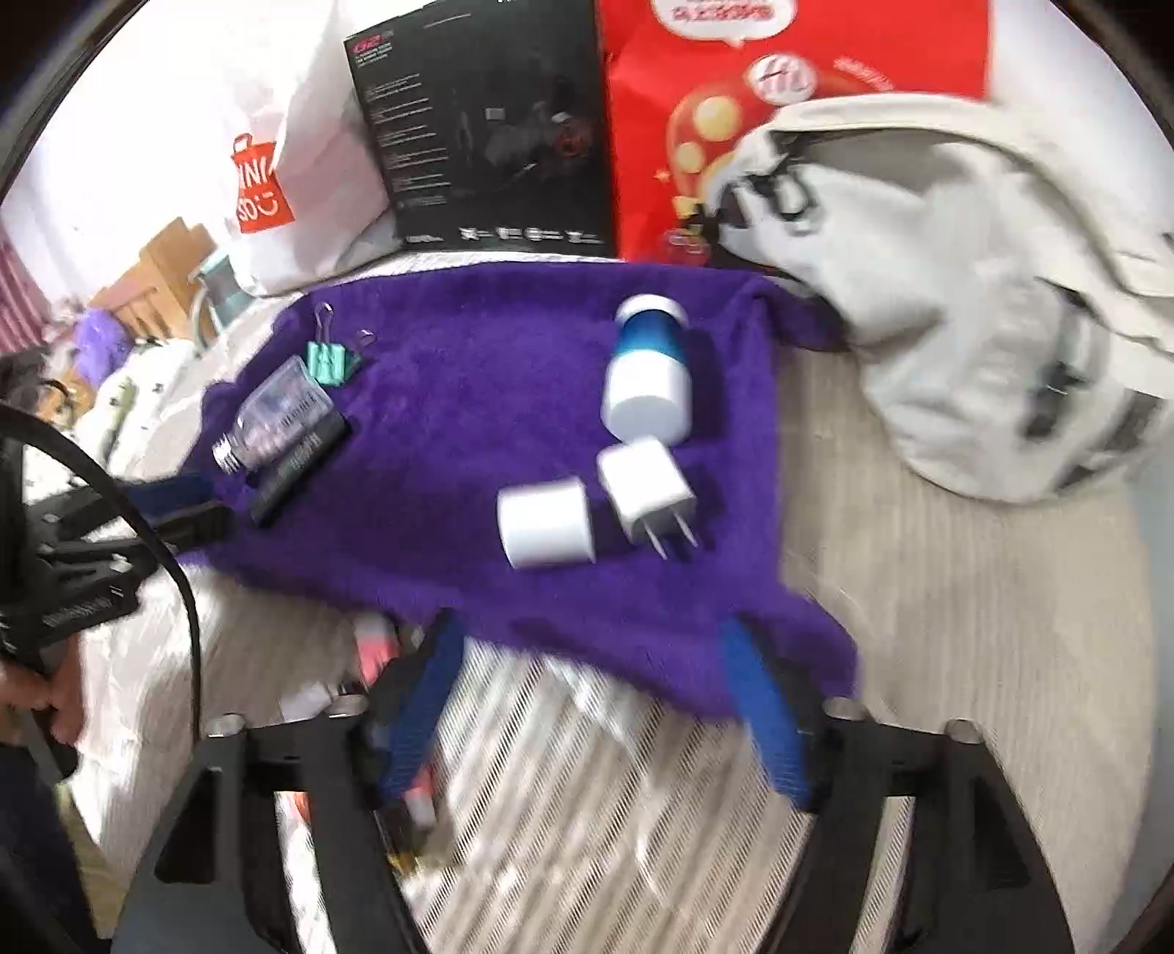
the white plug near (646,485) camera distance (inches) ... 6.5
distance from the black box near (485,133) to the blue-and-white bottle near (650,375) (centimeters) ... 24.3
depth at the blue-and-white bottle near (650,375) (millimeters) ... 182
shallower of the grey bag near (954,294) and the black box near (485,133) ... grey bag
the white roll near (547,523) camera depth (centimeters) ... 15.9
